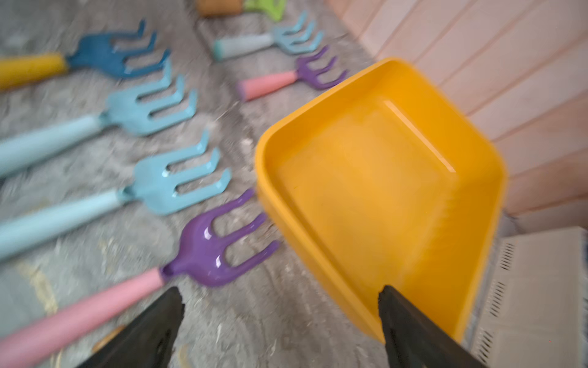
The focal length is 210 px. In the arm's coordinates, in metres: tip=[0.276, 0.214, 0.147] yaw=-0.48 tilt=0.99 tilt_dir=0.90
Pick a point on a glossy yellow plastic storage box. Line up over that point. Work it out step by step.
Glossy yellow plastic storage box: pixel (382, 178)
Where the gripper would land: (246, 300)
Offset right in the image ≈ 0.192 m
Offset up in the image ≈ 0.154 m
Image right, in the arm's axes = (cos(yaw), sin(yaw)) = (cos(-0.48), sin(-0.48)) = (0.887, -0.462)
Image up, in the arm's axes = (-sin(yaw), cos(yaw)) = (0.462, 0.887)
Move = offset right * image right + offset up * image up = 0.192 * (0.887, -0.462) + 0.154 * (0.462, 0.887) = (0.241, 0.048) m
Goal = tip + move = (0.276, 0.214) + (0.241, 0.048) = (0.517, 0.262) m
Distance to move = sqrt(0.241^2 + 0.048^2) = 0.246 m
Lined up to begin with (within 0.02 m)? 0.246 >= 0.02, so no
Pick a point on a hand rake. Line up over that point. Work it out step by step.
Hand rake: pixel (52, 136)
Where the gripper would land: (246, 300)
Offset right in the image ≈ -0.224 m
Offset up in the image ≈ 0.144 m
Image right, in the arm's axes = (cos(yaw), sin(yaw)) = (cos(-0.48), sin(-0.48)) = (0.887, -0.462)
Image up, in the arm's axes = (-sin(yaw), cos(yaw)) = (0.462, 0.887)
Move = offset right * image right + offset up * image up = -0.224 * (0.887, -0.462) + 0.144 * (0.462, 0.887) = (-0.132, 0.231) m
Goal = tip + move = (0.276, 0.214) + (-0.132, 0.231) = (0.144, 0.445) m
Distance to move = sqrt((-0.132)^2 + 0.231^2) = 0.266 m
Lined up to begin with (within 0.02 m)? 0.266 >= 0.02, so no
